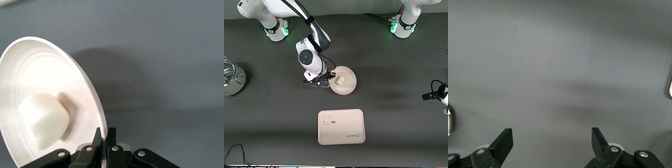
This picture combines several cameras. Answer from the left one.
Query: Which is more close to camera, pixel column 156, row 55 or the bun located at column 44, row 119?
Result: the bun located at column 44, row 119
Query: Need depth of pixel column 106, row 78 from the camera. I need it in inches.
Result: roughly 10.6 in
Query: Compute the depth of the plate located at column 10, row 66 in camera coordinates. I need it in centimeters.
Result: roughly 19.3 cm
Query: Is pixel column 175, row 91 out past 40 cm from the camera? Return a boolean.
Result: false
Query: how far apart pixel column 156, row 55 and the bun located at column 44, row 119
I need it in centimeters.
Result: roughly 18.0 cm
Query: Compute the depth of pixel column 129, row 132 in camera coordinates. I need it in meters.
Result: roughly 0.290 m
